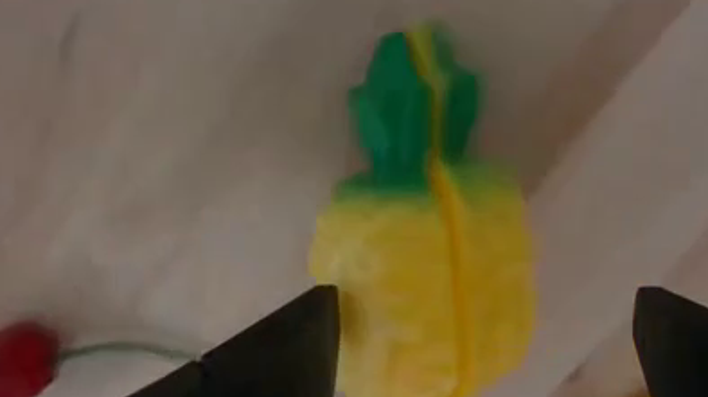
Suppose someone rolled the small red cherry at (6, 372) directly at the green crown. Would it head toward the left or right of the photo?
Right.
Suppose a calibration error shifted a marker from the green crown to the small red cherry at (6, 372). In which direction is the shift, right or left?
Left.
